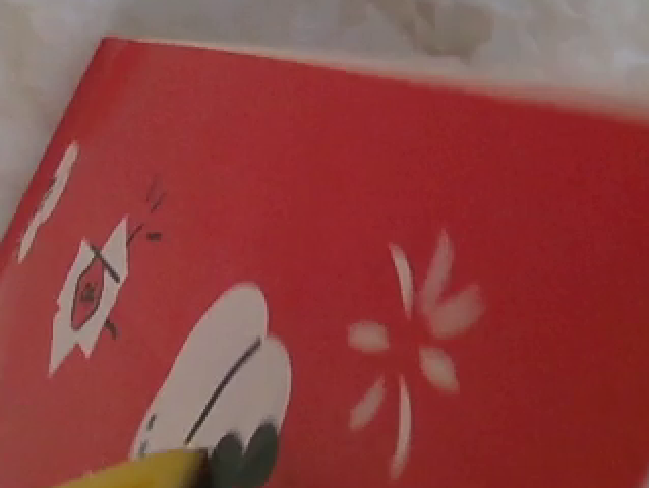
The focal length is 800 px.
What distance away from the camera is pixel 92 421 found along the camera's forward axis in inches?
5.74

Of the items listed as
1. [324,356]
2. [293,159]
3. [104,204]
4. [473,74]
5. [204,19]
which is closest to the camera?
[324,356]

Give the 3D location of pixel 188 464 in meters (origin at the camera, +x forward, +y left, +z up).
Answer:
(0.087, 0.015, -0.024)

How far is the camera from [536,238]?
0.068 meters

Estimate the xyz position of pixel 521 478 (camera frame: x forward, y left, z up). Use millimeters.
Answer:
(60, -15, -17)

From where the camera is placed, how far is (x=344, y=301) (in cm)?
8.9

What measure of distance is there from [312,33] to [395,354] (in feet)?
0.818

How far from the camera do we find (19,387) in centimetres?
19.9

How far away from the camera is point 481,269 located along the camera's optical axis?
0.072 m

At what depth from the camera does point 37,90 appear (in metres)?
0.276

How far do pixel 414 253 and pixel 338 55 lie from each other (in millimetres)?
247

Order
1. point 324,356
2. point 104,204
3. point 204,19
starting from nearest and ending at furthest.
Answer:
point 324,356
point 104,204
point 204,19

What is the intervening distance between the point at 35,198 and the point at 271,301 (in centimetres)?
18.8

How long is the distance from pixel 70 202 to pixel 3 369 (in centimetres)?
4.9

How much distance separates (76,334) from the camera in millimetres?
172

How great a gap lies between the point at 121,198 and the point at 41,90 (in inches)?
4.65

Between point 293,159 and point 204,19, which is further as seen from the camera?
point 204,19

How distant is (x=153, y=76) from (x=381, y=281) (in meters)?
0.133

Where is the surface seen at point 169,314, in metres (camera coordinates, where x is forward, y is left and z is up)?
(0.131, 0.025, -0.011)

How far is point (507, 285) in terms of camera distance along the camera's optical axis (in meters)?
0.069

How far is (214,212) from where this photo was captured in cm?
13.1

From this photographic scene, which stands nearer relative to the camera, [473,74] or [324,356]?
[324,356]
